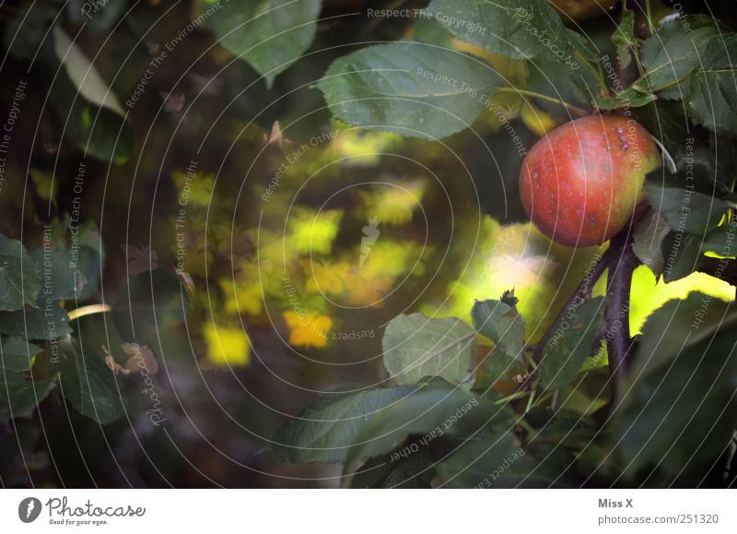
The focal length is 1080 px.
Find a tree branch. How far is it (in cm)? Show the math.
Position in the image: (619, 307)
Opposite edges: (614, 403), (623, 230)
Span in pixels = √((623 − 614)² + (403 − 230)²) = 173 px
Real span ≈ 8.7 cm
Distance = focal length × real span / span in pixels = 1080 × 8.7 / 173 = 54.3 cm
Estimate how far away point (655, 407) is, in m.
0.549
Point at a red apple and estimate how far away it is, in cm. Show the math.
Position in the image: (588, 179)
Opposite edges: (534, 223), (643, 129)
Span in pixels = √((643 − 534)² + (223 − 129)²) = 144 px
Real span ≈ 7.0 cm
Distance = focal length × real span / span in pixels = 1080 × 7.0 / 144 = 52.5 cm
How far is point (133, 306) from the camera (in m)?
0.533
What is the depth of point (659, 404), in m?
0.549
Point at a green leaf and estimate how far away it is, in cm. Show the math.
Position in the image: (408, 89)
Opposite edges: (318, 86), (495, 89)
Span in pixels = √((495 − 318)² + (89 − 86)²) = 177 px
Real span ≈ 8.6 cm
Distance = focal length × real span / span in pixels = 1080 × 8.6 / 177 = 52.5 cm
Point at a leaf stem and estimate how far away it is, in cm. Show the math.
Position in the image: (544, 98)
Opposite edges: (497, 89), (588, 112)
Span in pixels = √((588 − 497)² + (112 − 89)²) = 94 px
Real span ≈ 4.6 cm
Distance = focal length × real span / span in pixels = 1080 × 4.6 / 94 = 52.9 cm
